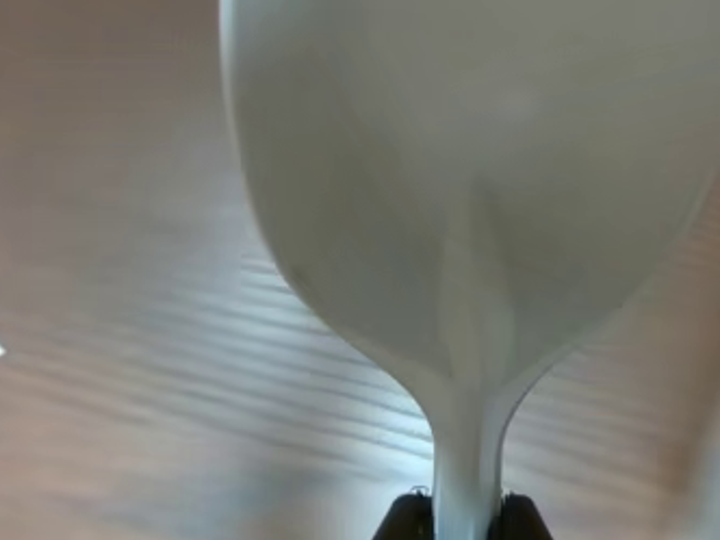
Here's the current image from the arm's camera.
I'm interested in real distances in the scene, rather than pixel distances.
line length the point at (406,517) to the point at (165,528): 21 cm
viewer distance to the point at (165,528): 26 cm
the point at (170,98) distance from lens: 21 cm
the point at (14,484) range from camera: 26 cm
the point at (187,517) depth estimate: 26 cm
